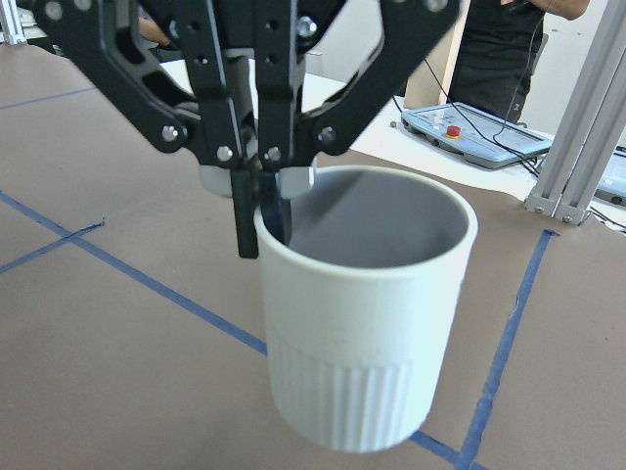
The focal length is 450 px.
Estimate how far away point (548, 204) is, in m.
0.547
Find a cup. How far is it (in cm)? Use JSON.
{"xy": [362, 289], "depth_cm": 15.0}
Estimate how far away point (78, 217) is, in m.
0.481
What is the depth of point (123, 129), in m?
0.689
